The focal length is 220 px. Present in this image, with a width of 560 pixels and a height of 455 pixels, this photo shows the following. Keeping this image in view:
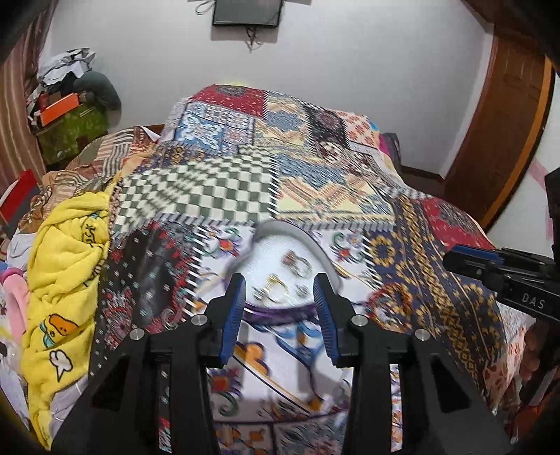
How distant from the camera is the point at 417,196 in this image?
0.418m

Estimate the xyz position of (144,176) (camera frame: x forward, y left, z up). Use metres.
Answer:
(0.299, 0.226, 0.082)

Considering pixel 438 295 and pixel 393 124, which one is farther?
pixel 393 124

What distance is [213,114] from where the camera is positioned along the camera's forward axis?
1.740 ft

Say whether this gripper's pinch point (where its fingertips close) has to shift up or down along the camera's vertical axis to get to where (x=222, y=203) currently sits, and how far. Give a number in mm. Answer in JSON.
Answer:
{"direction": "up", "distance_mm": 61}

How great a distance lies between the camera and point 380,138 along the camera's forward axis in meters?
0.733

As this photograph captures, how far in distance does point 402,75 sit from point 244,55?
112.6 centimetres

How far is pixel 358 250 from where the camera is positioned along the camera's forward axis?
0.834 feet

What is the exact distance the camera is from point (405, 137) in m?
1.518

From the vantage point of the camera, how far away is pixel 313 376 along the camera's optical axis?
0.138 m

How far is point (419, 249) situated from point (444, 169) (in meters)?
2.194

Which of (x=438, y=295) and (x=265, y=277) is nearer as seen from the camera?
(x=265, y=277)

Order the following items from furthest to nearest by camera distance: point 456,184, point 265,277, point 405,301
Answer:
point 456,184
point 405,301
point 265,277

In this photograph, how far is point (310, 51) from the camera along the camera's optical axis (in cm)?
101.9

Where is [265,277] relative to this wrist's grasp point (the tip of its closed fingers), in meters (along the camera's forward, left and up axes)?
(0.053, 0.014, -0.010)

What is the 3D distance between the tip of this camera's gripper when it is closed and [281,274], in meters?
0.058

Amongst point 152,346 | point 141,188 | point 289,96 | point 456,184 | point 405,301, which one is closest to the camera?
point 152,346

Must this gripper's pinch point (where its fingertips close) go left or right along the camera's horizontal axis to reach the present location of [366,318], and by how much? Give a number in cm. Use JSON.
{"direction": "right", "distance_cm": 3.4}

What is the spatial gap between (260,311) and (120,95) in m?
1.713

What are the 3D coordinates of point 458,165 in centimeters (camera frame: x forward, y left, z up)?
(151.2, -174.1, 59.1)

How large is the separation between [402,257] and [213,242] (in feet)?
0.800

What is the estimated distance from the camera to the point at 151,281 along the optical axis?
0.188m

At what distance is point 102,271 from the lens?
21.7 centimetres

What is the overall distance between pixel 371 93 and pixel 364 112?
16.5 centimetres

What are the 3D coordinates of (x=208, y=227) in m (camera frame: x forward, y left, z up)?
(0.238, 0.083, -0.002)

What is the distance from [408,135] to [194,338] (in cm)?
200.7

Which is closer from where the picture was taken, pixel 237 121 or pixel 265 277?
pixel 265 277
